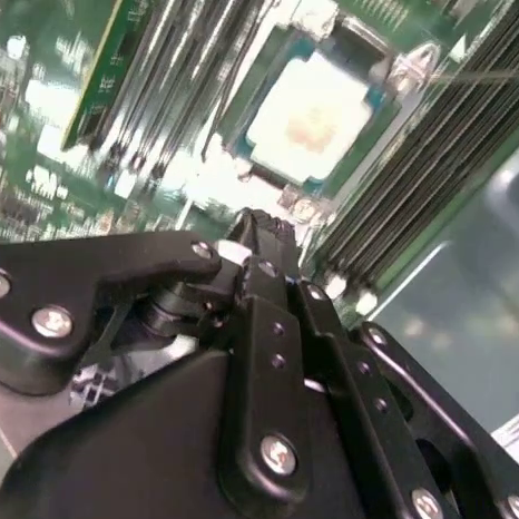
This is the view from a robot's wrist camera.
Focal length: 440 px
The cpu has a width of 4 cm.
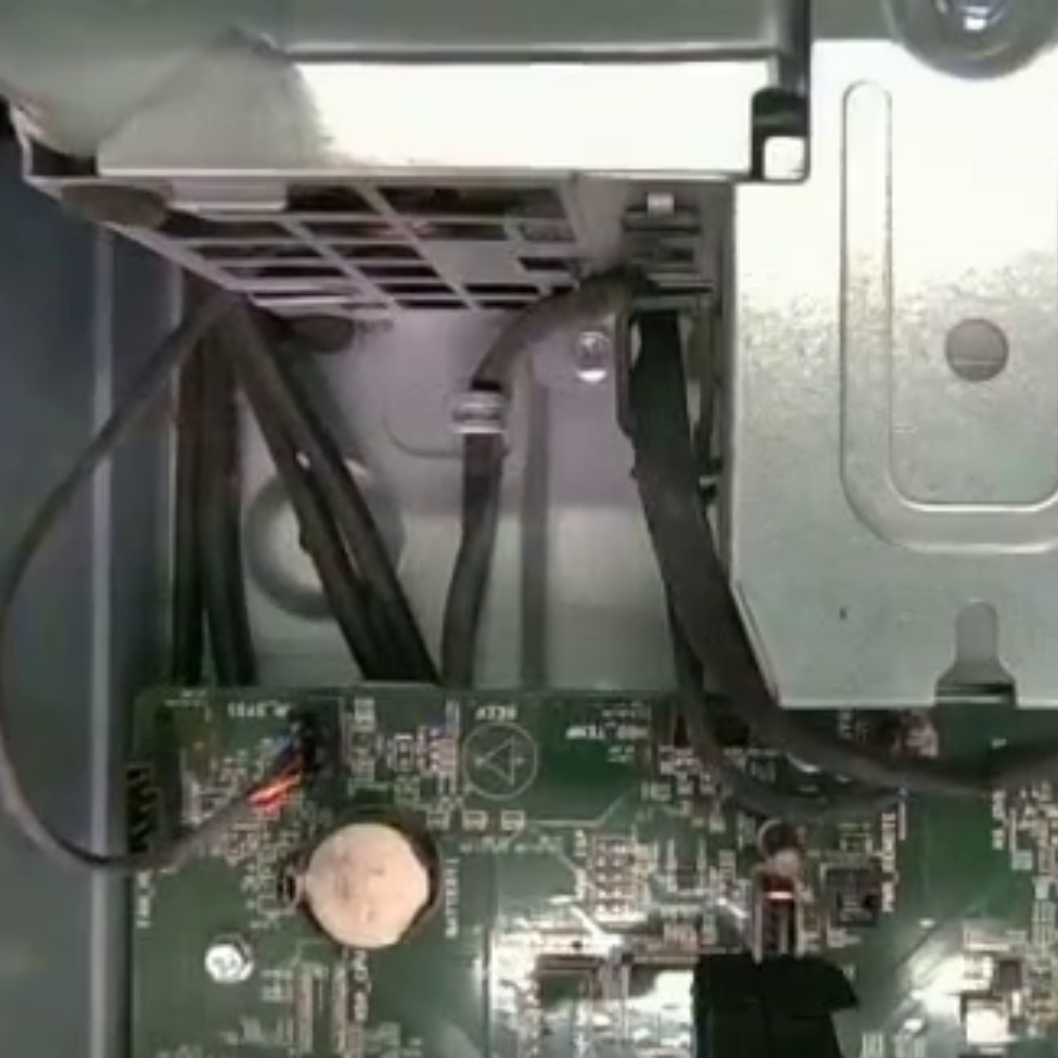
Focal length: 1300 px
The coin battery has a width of 2 cm.
